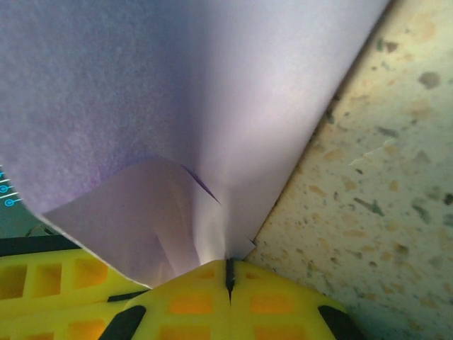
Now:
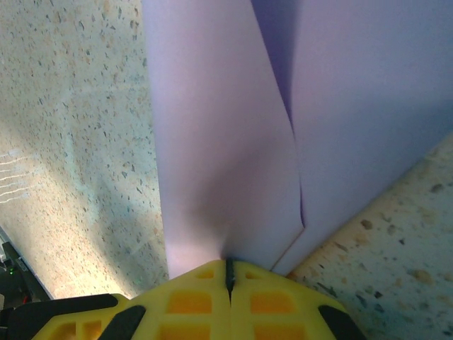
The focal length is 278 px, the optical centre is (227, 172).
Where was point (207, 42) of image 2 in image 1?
out of view
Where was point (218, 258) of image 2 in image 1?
moved
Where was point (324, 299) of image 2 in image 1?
on the gripper
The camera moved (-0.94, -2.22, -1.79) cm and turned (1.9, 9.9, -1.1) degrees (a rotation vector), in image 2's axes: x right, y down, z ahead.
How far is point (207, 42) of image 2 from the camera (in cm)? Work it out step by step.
In image 1: out of view, so can't triangulate
Estimated depth ≈ 7.2 cm
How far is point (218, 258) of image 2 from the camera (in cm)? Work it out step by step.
In image 1: it moved, so can't triangulate
Estimated depth ≈ 9.5 cm
